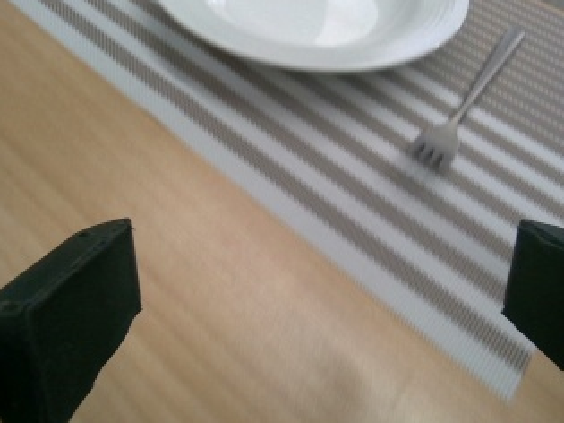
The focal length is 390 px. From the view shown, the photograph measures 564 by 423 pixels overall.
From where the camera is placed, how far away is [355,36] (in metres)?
0.263

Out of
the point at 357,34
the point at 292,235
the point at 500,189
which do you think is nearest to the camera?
the point at 292,235

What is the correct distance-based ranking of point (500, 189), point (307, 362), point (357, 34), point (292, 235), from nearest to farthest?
point (307, 362)
point (292, 235)
point (500, 189)
point (357, 34)

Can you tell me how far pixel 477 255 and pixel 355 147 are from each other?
8.6cm

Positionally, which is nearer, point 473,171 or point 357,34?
point 473,171

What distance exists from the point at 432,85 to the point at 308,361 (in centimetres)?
19.4

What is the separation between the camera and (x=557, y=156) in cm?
23.3

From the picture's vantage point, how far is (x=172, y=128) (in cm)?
22.1

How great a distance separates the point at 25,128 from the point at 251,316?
162 mm

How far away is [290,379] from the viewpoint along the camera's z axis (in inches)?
6.35

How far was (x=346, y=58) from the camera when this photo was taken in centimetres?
21.1

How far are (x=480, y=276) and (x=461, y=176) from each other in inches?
2.37

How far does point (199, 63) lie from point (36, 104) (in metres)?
0.097

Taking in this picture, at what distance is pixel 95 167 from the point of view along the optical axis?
204 millimetres

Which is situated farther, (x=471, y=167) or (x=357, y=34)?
(x=357, y=34)

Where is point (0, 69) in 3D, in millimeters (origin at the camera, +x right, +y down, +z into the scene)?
(-169, -86, 235)

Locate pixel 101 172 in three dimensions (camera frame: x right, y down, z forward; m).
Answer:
(-0.094, -0.020, 0.203)

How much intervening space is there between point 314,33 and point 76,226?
191mm

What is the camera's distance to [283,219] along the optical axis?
197 millimetres

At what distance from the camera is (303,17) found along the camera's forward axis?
0.271 meters

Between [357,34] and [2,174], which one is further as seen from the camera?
[357,34]

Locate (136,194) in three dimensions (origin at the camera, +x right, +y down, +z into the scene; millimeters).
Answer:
(-73, -9, 198)

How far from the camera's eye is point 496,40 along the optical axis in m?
0.288
